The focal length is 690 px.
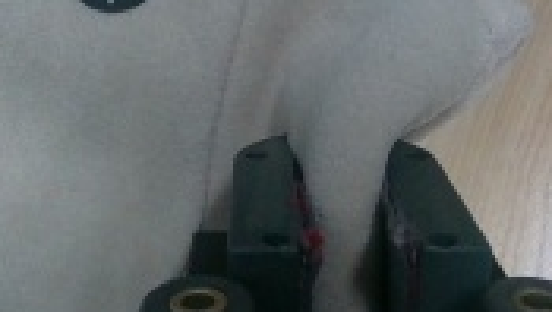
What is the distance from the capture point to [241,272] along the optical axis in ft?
0.246

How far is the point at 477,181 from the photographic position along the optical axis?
0.611 ft

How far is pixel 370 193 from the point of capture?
0.095 metres

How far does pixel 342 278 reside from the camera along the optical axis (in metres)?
0.090

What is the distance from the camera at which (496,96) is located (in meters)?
0.194

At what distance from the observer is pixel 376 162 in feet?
0.322

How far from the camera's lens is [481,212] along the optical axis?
18.3 centimetres

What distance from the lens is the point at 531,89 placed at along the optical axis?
7.60 inches
